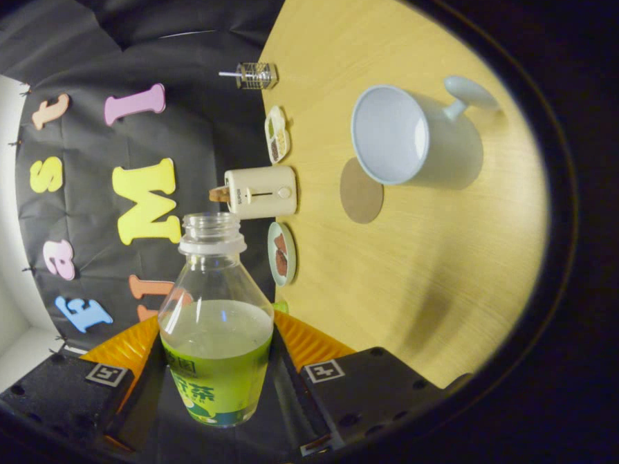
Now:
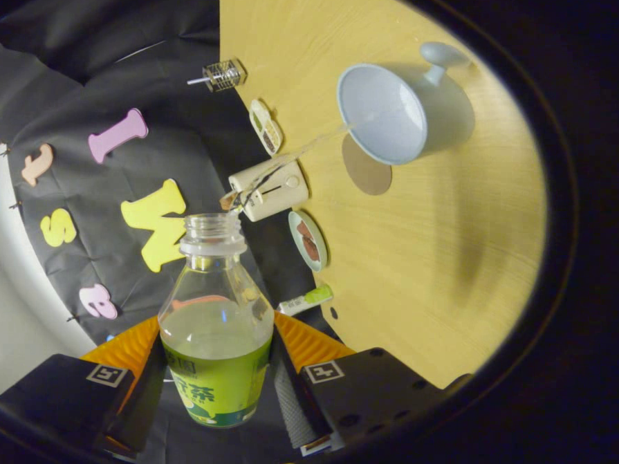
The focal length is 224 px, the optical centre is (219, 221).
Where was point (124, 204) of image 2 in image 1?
[117, 170]
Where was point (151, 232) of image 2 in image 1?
[133, 203]
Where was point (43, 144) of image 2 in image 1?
[62, 94]
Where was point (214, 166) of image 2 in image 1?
[214, 158]
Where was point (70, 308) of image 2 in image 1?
[29, 258]
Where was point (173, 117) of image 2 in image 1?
[192, 102]
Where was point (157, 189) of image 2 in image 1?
[153, 164]
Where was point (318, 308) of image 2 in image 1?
hidden
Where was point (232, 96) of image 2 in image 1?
[255, 97]
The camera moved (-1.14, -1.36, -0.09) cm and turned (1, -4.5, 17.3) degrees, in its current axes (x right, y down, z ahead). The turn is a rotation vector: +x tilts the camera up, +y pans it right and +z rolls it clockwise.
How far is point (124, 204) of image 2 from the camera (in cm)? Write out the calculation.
Same point in image 1: (117, 170)
Lens distortion: too large to triangulate
Estimated depth ≈ 86.4 cm
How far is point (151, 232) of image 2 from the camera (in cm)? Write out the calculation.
Same point in image 1: (133, 203)
Lens distortion: small
With the camera's turn undone = (133, 203) rotated by (-1, 4.5, -17.3) degrees = (152, 230)
Parallax in y = 230 - 232 = -2 px, too small to triangulate
Estimated depth ≈ 87.7 cm
